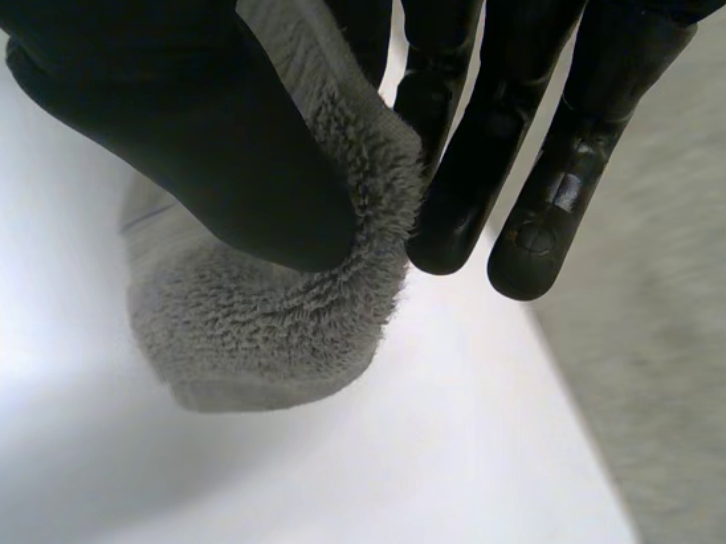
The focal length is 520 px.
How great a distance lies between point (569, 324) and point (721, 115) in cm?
29.9

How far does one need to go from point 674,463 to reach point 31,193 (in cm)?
72.8

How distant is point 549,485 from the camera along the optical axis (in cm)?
57.9

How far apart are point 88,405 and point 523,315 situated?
22.21 inches

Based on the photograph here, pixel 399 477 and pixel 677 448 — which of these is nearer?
pixel 399 477

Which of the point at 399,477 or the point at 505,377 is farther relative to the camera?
the point at 505,377

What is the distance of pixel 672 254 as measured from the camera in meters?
0.614

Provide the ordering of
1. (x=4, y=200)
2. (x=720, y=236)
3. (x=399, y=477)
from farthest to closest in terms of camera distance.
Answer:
(x=720, y=236), (x=399, y=477), (x=4, y=200)

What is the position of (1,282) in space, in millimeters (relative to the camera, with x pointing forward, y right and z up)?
(298, -207, -6)

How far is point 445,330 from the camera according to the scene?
0.572 metres

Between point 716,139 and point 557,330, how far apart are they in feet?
0.961

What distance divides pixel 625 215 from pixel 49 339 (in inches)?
24.46

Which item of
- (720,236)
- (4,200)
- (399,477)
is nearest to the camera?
(4,200)

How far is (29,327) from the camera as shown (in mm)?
296

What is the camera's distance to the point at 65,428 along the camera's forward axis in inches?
11.29

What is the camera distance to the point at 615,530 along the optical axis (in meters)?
0.639

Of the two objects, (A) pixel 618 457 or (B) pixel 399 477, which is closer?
(B) pixel 399 477

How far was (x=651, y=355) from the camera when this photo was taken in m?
0.640

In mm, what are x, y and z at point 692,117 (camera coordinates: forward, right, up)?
(587, 371, 175)

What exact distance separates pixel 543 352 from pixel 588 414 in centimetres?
10.2

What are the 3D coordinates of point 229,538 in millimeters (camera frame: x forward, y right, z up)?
(319, -83, -166)

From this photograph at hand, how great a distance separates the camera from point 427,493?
0.443m

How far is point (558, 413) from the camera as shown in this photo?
2.174 ft
